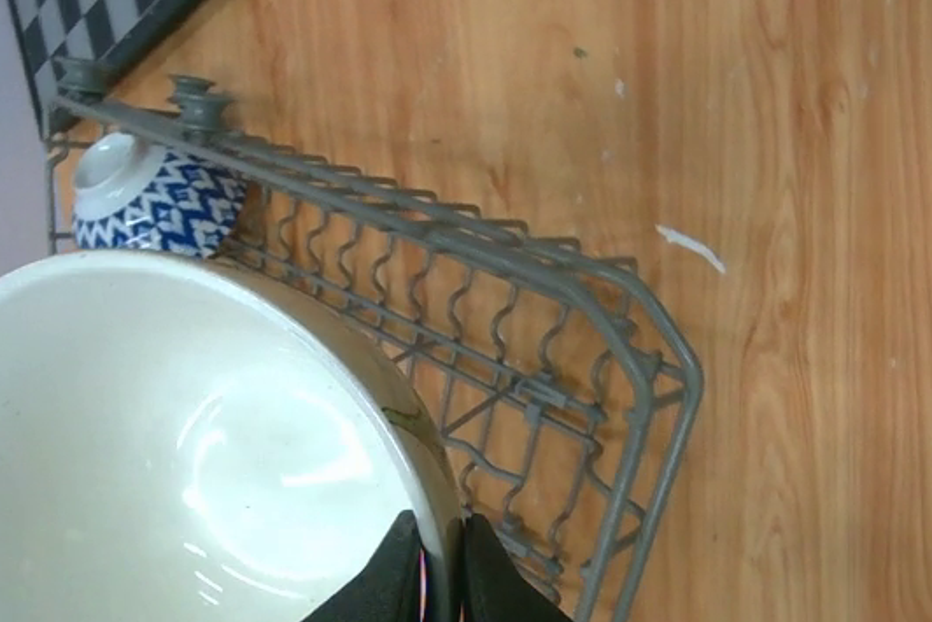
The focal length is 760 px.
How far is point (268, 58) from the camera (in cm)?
44.9
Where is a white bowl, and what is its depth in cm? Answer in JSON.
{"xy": [167, 452], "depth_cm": 18.4}
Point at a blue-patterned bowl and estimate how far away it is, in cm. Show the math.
Position in the image: (162, 198)
Opposite edges: (76, 188), (242, 201)
Apparent size = √((242 - 76)² + (201 - 188)²) = 167 px
True size ≈ 9.2 cm
Depth = focal length · true size / apparent size = 760 · 9.2 / 167 = 41.9 cm
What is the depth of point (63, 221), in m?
0.682
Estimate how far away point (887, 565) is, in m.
0.275
